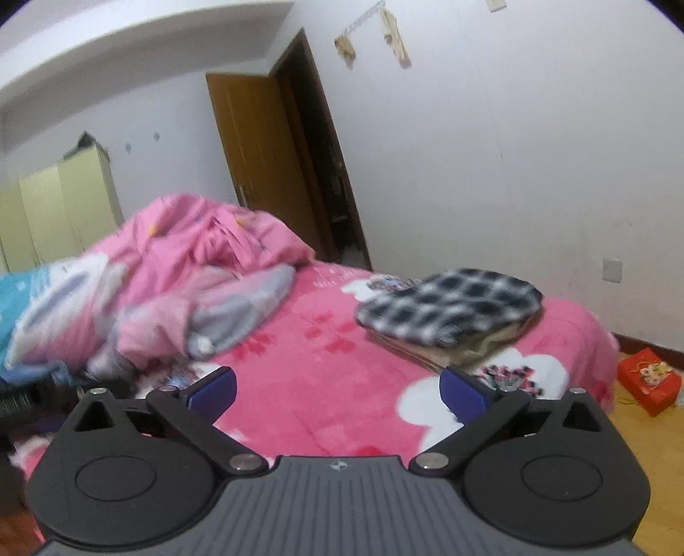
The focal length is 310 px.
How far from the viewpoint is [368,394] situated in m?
0.432

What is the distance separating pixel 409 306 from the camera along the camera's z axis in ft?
1.675

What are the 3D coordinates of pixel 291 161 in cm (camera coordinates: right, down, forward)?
(-40.9, -109.8, 247.1)

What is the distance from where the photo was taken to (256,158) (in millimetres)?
2190

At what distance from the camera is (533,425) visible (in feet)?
0.239

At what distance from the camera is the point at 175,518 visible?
0.037m

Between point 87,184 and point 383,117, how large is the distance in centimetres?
194.0

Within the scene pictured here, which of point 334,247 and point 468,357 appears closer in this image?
point 468,357

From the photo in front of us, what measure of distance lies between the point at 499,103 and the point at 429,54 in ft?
1.318

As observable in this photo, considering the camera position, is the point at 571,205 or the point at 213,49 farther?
the point at 213,49

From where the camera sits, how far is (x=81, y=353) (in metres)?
0.613

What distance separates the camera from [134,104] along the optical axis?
183.7 centimetres

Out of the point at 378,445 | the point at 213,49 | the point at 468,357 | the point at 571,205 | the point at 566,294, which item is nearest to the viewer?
the point at 378,445

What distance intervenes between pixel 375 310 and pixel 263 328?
13.08 inches

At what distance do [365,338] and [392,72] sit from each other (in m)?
1.373

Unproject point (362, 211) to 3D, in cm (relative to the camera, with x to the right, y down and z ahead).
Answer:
(13.9, -54.9, 205.0)

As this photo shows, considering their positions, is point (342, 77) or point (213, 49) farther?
point (213, 49)

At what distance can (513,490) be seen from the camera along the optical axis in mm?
45

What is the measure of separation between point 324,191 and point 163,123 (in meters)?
1.572

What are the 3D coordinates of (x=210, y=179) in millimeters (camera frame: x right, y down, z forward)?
(-1038, -915, 2288)

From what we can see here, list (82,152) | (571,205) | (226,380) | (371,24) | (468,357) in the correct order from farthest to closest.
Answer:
1. (82,152)
2. (371,24)
3. (571,205)
4. (468,357)
5. (226,380)

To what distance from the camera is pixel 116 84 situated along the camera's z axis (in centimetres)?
169.4

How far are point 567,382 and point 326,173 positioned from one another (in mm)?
2674
